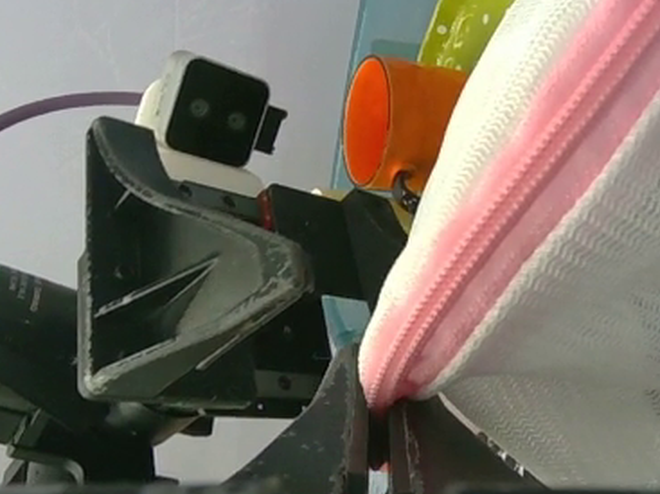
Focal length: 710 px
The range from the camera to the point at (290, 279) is 17.5cm.
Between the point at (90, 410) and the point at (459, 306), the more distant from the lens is the point at (90, 410).
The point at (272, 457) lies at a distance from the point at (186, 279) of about 12.8cm.
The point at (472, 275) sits 10.4cm from the camera.
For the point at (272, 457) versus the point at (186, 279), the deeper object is the point at (186, 279).
